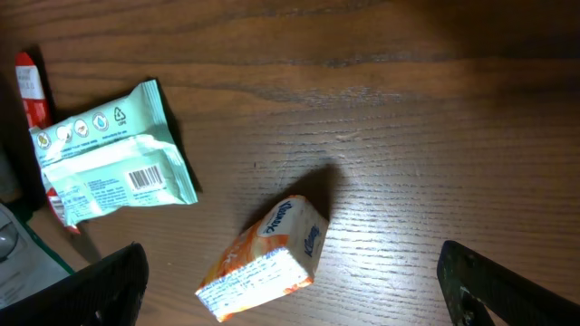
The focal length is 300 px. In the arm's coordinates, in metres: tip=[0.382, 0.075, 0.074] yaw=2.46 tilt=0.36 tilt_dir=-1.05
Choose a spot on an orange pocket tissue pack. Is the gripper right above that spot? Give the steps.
Orange pocket tissue pack: pixel (266, 265)
Spot straight below the gripper: (336, 181)
Gap right in the image ≈ -0.022 m
Gap up in the image ≈ -0.028 m
Image right, in the arm's axes = (cos(yaw), sin(yaw)) = (cos(2.46), sin(2.46)) = (-0.777, 0.630)
Image up, in the arm's axes = (-sin(yaw), cos(yaw)) = (-0.630, -0.777)
Move = gap right × image right + gap up × image up = -0.022 × (-0.777, 0.630) + (-0.028) × (-0.630, -0.777) = (0.035, 0.008) m
Target = tip + move = (0.382, 0.075) + (0.035, 0.008) = (0.417, 0.083) m
Length of the move = √(0.035² + 0.008²) = 0.036 m
Lined up (within 0.02 m)? 0.036 ≥ 0.02, so no
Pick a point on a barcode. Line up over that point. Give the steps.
Barcode: pixel (146, 177)
Spot straight below the gripper: (336, 181)
Gap right in the image ≈ -0.128 m
Gap up in the image ≈ -0.009 m
Image right, in the arm's axes = (cos(yaw), sin(yaw)) = (cos(2.46), sin(2.46)) = (-0.777, 0.630)
Image up, in the arm's axes = (-sin(yaw), cos(yaw)) = (-0.630, -0.777)
Move = gap right × image right + gap up × image up = -0.128 × (-0.777, 0.630) + (-0.009) × (-0.630, -0.777) = (0.105, -0.074) m
Target = tip + move = (0.382, 0.075) + (0.105, -0.074) = (0.487, 0.001) m
Length of the move = √(0.105² + (-0.074)²) = 0.128 m
Lined up to begin with (within 0.02 m)? 0.128 ≥ 0.02, so no
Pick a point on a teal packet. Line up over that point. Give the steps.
Teal packet: pixel (111, 162)
Spot straight below the gripper: (336, 181)
Gap right in the image ≈ -0.154 m
Gap up in the image ≈ 0.000 m
Image right, in the arm's axes = (cos(yaw), sin(yaw)) = (cos(2.46), sin(2.46)) = (-0.777, 0.630)
Image up, in the arm's axes = (-sin(yaw), cos(yaw)) = (-0.630, -0.777)
Move = gap right × image right + gap up × image up = -0.154 × (-0.777, 0.630) + 0.000 × (-0.630, -0.777) = (0.120, -0.097) m
Target = tip + move = (0.382, 0.075) + (0.120, -0.097) = (0.502, -0.022) m
Length of the move = √(0.120² + (-0.097)²) = 0.154 m
Lined up to begin with (within 0.02 m)? 0.154 ≥ 0.02, so no
